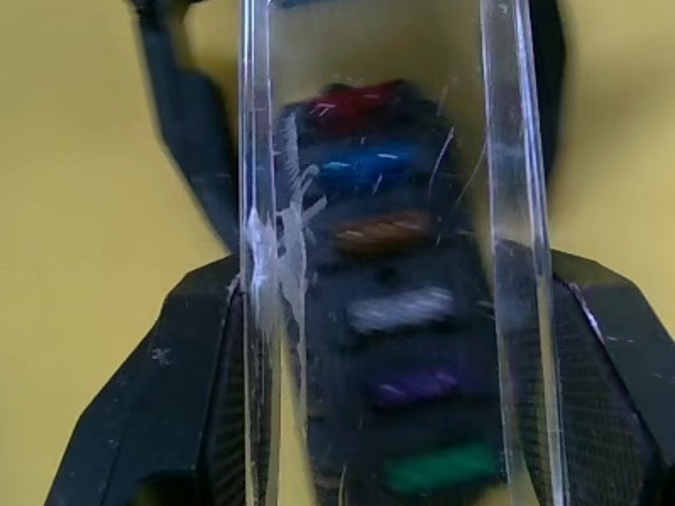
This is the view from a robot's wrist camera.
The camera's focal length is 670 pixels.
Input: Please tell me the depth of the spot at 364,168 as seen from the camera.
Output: About 112 mm.
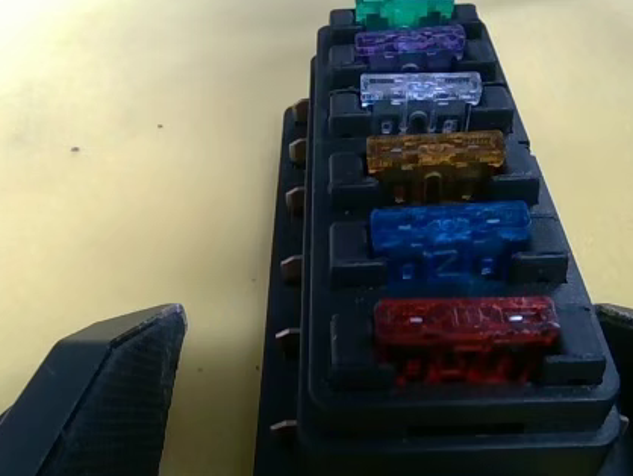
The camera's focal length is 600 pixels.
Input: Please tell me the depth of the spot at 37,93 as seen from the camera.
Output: About 180 mm.
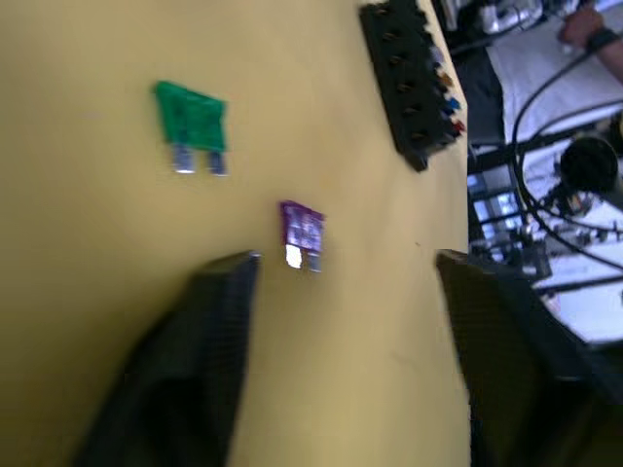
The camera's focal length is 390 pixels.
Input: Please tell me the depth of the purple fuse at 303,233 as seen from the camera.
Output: About 124 mm.
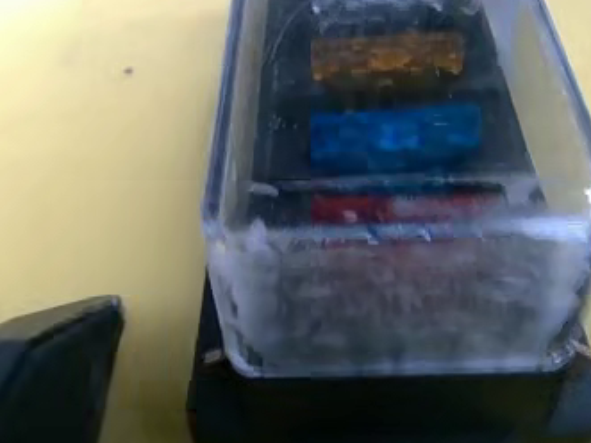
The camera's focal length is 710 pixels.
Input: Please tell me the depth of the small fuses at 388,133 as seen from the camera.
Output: About 83 mm.
